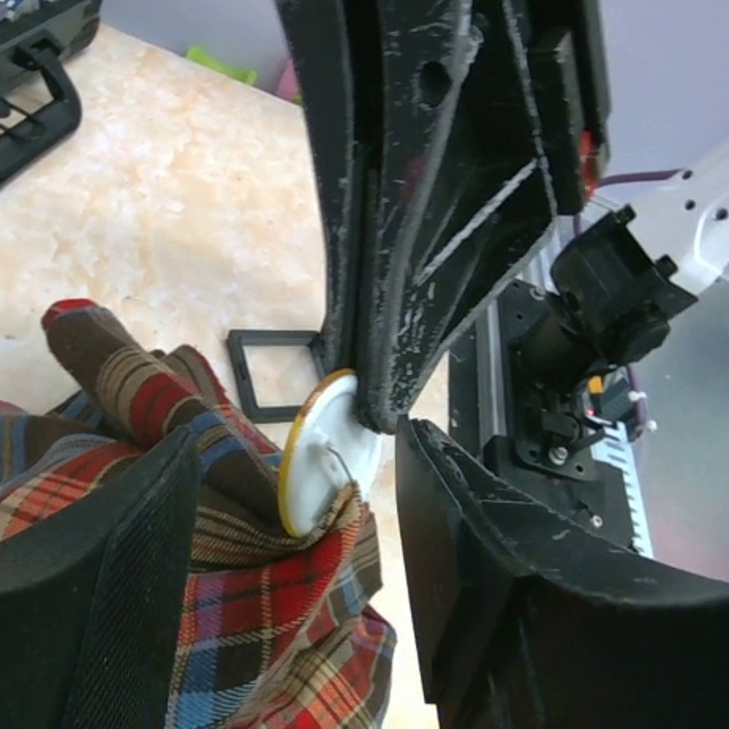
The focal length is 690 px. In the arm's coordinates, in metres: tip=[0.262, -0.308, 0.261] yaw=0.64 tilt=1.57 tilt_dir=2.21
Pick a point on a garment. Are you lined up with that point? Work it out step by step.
Garment: at (285, 633)
Spot straight below the gripper: (298, 447)
Offset right in the picture: about 0.008 m
Offset up in the picture: about -0.030 m
Picture right, in the arm's axes = (cos(yaw), sin(yaw)) = (cos(0.64), sin(0.64)) = (0.802, 0.597)
Picture up, in the arm's axes = (-sin(yaw), cos(yaw)) = (-0.597, 0.802)
Move = offset right * picture right + offset up * picture up = 0.008 * (0.802, 0.597) + (-0.030) * (-0.597, 0.802) = (0.024, -0.019) m
New position = tip + move = (0.262, -0.308) + (0.024, -0.019) = (0.286, -0.327) m
Distance to move = sqrt(0.024^2 + (-0.019)^2) = 0.031 m
Lined up (within 0.02 m)? 0.031 >= 0.02, so no
